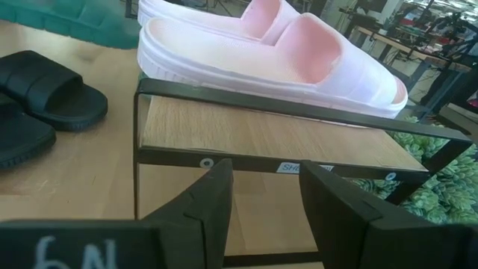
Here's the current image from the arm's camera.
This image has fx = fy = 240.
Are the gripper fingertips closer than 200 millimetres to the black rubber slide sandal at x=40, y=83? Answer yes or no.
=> No.
